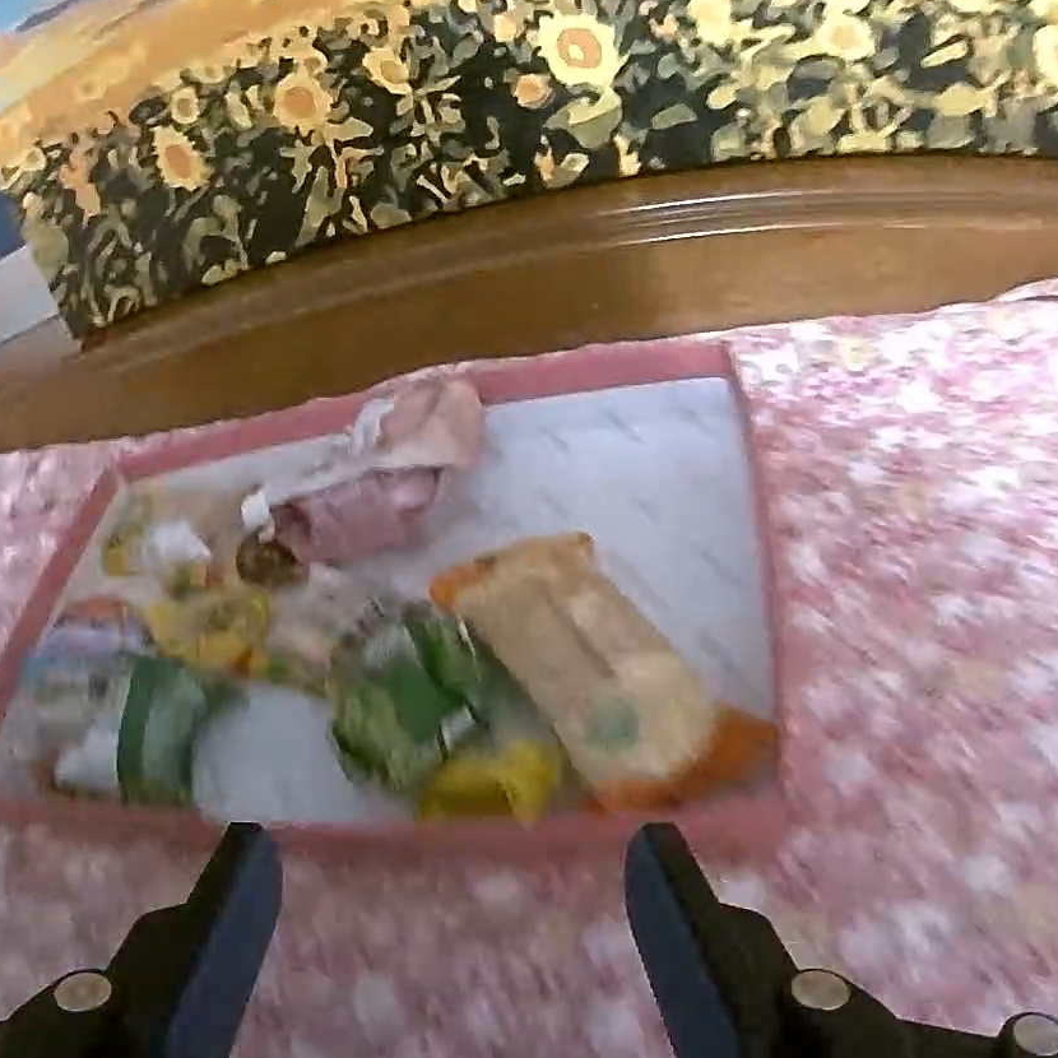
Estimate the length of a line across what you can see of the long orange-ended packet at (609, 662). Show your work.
Physical size ~ 3.8 cm
Edge pixels: (547, 723), (652, 621)
Apparent size = sqrt((652 - 547)**2 + (723 - 621)**2) = 146 px
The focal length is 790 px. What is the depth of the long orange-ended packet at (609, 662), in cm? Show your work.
Distance from the camera = focal length * physical size / apparent size = 790 * 3.8 / 146 = 20.6 cm
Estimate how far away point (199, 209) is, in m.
0.296
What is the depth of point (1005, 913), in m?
0.140
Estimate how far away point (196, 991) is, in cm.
7.7
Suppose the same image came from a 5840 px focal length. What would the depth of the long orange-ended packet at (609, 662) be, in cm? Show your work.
Distance from the camera = focal length * physical size / apparent size = 5840 * 3.8 / 146 = 152.0 cm
